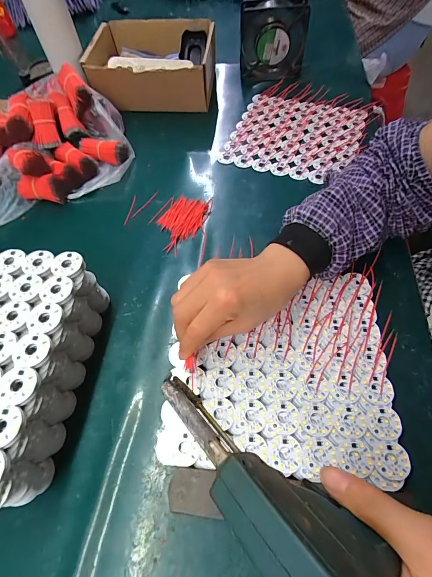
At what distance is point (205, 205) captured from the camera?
471 millimetres

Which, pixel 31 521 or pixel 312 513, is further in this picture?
pixel 31 521

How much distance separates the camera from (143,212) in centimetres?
47.5

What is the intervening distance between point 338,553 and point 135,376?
0.253m

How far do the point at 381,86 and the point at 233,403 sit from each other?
49.67 inches

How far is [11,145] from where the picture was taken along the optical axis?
49.9 cm

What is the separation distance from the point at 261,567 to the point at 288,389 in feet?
0.602

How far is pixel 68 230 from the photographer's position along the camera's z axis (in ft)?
1.512

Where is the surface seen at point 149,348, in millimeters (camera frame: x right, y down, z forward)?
(-76, 69, 364)

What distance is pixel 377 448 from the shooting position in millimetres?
285

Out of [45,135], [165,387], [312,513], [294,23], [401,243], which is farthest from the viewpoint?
[294,23]

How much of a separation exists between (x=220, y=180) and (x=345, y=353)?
319 millimetres

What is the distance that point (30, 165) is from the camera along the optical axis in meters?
0.456

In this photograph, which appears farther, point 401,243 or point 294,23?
point 294,23

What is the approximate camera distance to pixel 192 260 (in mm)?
423

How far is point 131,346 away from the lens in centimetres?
36.5

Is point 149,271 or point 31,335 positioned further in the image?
point 149,271

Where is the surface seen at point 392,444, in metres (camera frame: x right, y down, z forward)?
(0.159, 0.141, 0.286)

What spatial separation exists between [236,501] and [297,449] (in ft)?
0.496

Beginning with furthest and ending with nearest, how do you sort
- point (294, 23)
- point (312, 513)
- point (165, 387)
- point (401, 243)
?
point (294, 23) → point (401, 243) → point (165, 387) → point (312, 513)

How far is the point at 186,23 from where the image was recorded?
599 mm

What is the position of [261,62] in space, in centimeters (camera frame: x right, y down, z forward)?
(8.9, -43.8, 61.5)

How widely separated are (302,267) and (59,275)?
239 millimetres
